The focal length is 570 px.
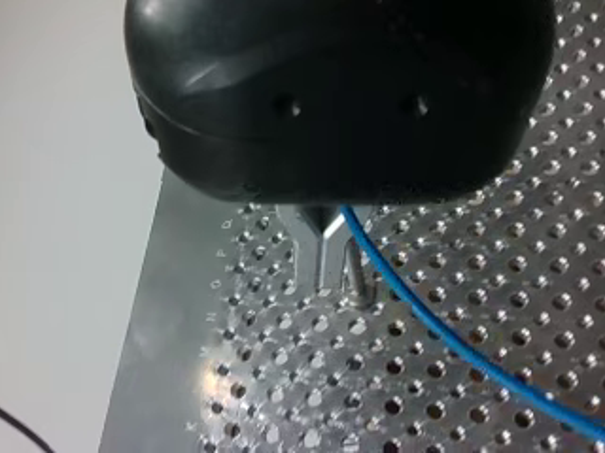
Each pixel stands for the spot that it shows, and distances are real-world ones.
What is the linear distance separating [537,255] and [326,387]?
13.1 cm

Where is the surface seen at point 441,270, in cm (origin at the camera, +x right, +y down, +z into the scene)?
(7.5, 2.4, 31.5)

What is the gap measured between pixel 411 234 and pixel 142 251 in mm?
164

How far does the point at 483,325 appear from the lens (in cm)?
29.7

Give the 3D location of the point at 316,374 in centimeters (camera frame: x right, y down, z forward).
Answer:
(0.7, 7.8, 29.9)

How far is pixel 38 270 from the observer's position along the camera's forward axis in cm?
36.2

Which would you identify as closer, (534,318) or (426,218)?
(534,318)

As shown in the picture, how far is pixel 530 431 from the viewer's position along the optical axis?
0.27 m

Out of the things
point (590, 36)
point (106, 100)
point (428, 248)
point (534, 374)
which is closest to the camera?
point (534, 374)

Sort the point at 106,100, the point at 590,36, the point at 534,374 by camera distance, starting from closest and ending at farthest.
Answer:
the point at 534,374, the point at 590,36, the point at 106,100

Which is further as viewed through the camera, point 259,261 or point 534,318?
point 259,261

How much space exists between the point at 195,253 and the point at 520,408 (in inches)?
7.63

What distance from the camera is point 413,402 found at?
0.933 ft

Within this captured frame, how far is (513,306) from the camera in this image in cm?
30.0

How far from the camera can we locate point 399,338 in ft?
0.99

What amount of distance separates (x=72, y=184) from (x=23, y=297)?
0.276ft

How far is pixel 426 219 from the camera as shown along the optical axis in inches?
13.12

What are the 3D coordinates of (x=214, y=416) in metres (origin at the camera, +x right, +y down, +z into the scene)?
(-0.046, 0.100, 0.297)

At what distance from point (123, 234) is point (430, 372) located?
0.20 metres

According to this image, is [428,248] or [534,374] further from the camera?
[428,248]

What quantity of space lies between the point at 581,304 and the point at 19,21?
0.47 meters

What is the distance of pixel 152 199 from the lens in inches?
14.67

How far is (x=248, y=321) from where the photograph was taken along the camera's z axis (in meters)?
0.32
